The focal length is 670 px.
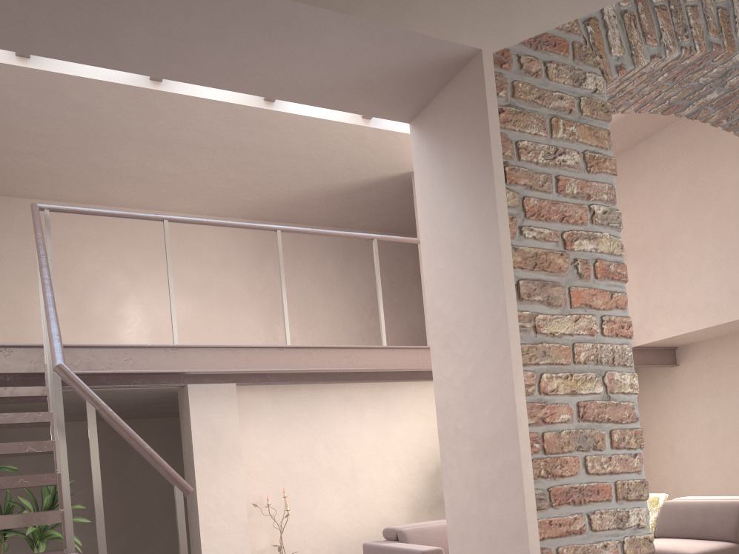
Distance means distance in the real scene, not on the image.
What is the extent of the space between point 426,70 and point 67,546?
232 centimetres

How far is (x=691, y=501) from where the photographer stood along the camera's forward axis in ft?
17.2

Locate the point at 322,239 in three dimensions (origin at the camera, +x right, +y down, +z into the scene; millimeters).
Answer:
(-575, -434, 8736)

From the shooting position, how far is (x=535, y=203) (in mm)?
1883

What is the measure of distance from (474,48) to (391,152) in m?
5.20

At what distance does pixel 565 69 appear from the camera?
206cm

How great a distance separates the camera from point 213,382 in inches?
227

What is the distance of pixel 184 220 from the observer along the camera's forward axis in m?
5.35

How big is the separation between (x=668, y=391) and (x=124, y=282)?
610 centimetres

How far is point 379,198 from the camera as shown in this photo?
320 inches

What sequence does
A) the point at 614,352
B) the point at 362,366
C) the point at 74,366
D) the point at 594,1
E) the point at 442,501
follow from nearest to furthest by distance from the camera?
the point at 614,352 → the point at 594,1 → the point at 74,366 → the point at 362,366 → the point at 442,501

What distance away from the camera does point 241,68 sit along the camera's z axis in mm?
1925

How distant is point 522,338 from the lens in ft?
5.75

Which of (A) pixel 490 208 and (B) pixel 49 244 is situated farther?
(B) pixel 49 244

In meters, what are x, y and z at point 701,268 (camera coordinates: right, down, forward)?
(3.12, -0.08, 6.46)

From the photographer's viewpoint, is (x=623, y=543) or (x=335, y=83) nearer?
(x=623, y=543)

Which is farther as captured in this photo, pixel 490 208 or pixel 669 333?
pixel 669 333

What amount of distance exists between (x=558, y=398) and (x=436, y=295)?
1.63ft

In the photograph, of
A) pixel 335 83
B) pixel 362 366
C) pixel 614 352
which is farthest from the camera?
pixel 362 366

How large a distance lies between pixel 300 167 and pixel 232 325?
6.39 ft

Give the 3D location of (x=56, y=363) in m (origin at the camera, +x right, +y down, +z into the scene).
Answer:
(-1.21, 0.33, 2.65)

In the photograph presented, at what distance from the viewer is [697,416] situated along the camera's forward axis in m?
7.00

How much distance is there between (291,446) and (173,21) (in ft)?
15.2
